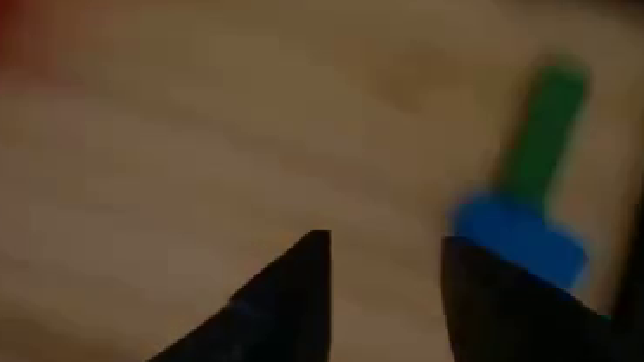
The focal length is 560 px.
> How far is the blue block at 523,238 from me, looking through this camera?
Around 25.4 cm.
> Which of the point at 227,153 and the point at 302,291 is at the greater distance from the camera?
The point at 227,153.
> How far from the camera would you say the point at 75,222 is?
Around 29.2 cm.
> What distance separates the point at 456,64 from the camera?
Around 28.8 cm.
